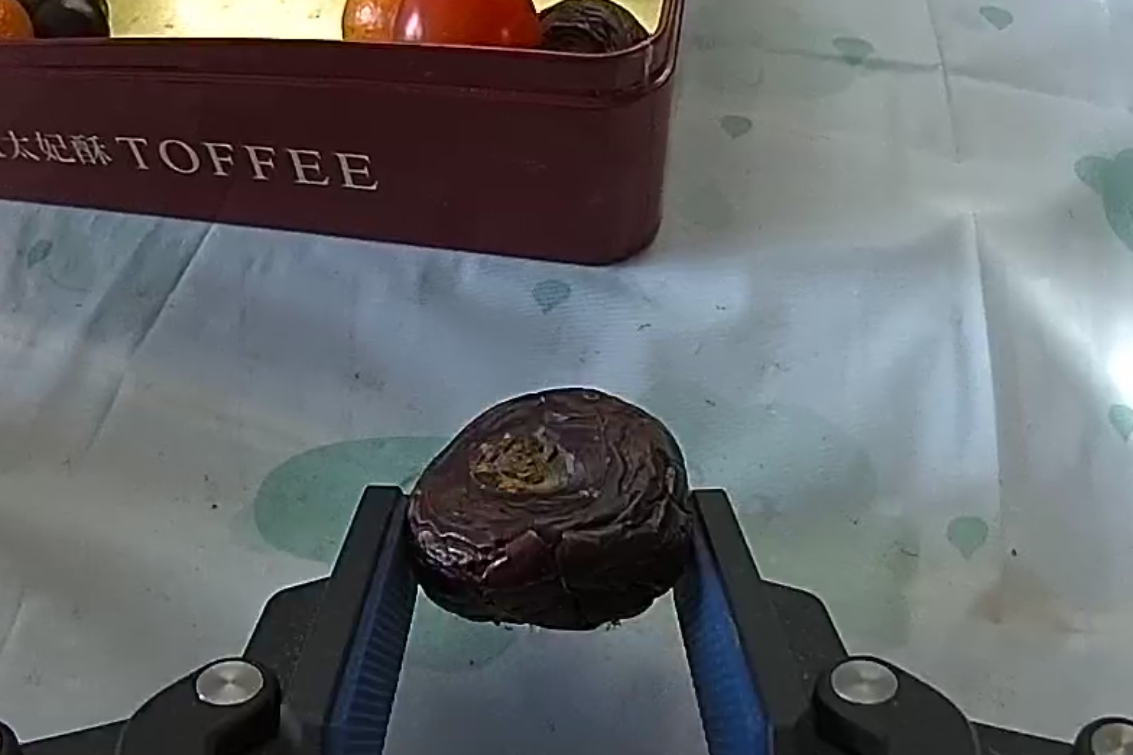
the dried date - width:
3.5 centimetres.
